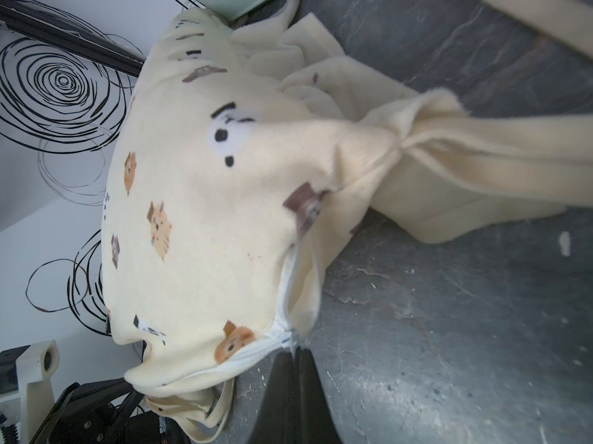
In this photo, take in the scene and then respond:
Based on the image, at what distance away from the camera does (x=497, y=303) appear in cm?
11.2

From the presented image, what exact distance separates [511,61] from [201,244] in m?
0.162

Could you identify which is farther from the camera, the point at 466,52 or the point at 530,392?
the point at 466,52

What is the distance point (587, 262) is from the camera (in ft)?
0.304

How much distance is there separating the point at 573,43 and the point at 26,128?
0.896 m

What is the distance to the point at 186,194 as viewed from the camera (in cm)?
12.6

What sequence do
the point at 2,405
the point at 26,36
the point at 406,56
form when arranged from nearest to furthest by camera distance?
the point at 406,56 → the point at 2,405 → the point at 26,36

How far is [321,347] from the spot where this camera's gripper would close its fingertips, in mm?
110

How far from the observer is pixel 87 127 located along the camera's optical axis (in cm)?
64.7

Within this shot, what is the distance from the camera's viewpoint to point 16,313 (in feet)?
1.842

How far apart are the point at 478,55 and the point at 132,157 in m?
0.227

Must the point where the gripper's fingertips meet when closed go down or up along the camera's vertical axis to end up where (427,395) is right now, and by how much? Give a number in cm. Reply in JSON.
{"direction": "down", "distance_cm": 3.5}

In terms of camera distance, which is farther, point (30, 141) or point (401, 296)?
point (30, 141)

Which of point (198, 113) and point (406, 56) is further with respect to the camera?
point (406, 56)

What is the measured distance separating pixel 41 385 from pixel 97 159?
22.81 inches

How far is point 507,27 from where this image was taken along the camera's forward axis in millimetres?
115

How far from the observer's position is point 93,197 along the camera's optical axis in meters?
0.656

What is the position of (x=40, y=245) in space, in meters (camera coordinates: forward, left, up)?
(0.589, 0.615, -0.053)

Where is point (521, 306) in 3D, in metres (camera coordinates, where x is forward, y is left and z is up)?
(0.106, -0.095, -0.033)

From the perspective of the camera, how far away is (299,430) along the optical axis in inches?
2.40

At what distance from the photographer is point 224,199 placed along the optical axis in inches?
4.21

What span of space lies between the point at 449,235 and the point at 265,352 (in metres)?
0.104

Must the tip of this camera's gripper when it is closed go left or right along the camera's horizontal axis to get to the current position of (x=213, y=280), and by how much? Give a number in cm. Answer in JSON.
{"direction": "left", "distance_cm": 3.9}

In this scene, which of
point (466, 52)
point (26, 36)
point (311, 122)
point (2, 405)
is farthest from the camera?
point (26, 36)

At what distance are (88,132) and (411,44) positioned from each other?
0.802m

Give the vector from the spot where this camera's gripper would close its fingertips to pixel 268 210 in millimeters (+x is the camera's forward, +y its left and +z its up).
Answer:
(-3, 10, 55)

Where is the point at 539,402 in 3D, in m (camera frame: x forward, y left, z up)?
(0.100, -0.097, -0.067)
